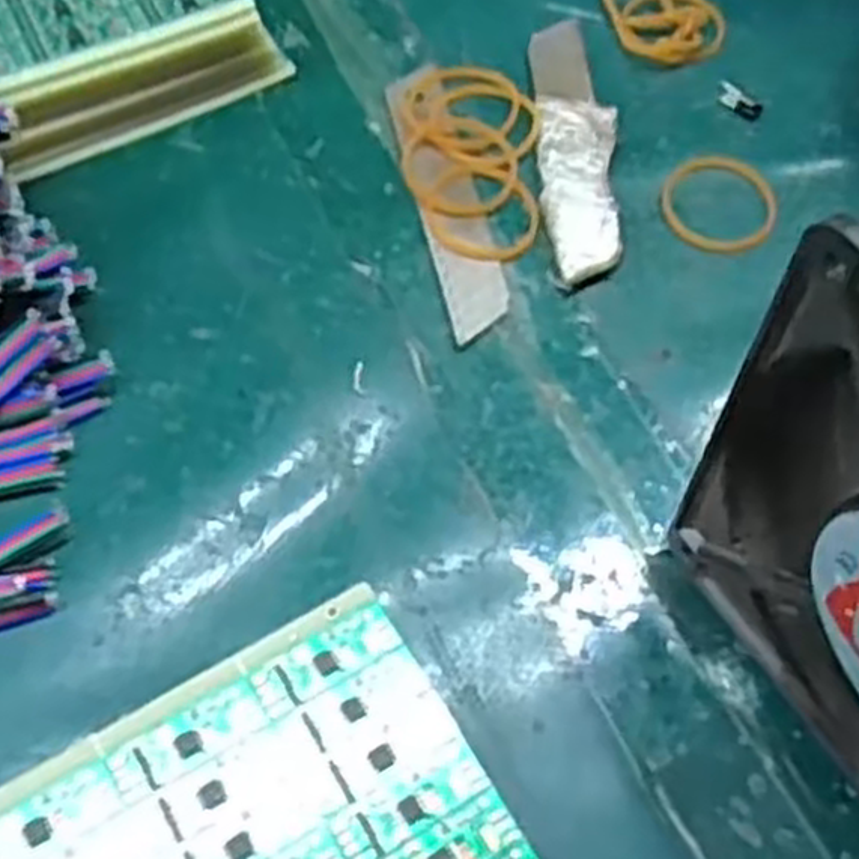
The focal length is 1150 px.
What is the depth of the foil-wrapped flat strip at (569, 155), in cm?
33.2
